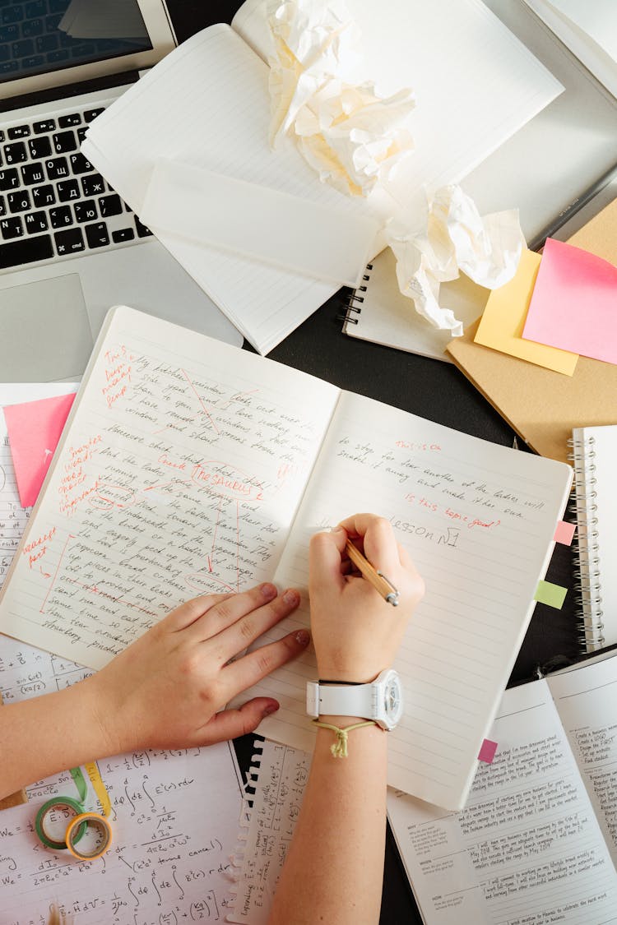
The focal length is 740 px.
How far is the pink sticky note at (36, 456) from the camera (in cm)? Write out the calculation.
Endpoints: (32, 401), (32, 507)
Real span ≈ 11.0 cm
Span in the image = 507 - 401 = 106 px
Distance from the camera = focal length · real span / span in the image = 740 · 11.0 / 106 = 76.8 cm
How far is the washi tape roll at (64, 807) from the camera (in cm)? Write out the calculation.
Endpoints: (60, 796), (60, 850)
Real span ≈ 5.3 cm
Span in the image = 850 - 796 = 54 px
Distance from the camera = focal length · real span / span in the image = 740 · 5.3 / 54 = 72.6 cm
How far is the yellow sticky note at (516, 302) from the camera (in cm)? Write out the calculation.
Endpoints: (540, 254), (504, 355)
Real span ≈ 11.1 cm
Span in the image = √((540 - 504)² + (355 - 254)²) = 107 px
Distance from the camera = focal length · real span / span in the image = 740 · 11.1 / 107 = 76.8 cm
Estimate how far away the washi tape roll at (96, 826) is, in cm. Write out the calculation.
Endpoints: (88, 812), (88, 861)
Real span ≈ 4.8 cm
Span in the image = 861 - 812 = 49 px
Distance from the camera = focal length · real span / span in the image = 740 · 4.8 / 49 = 72.5 cm
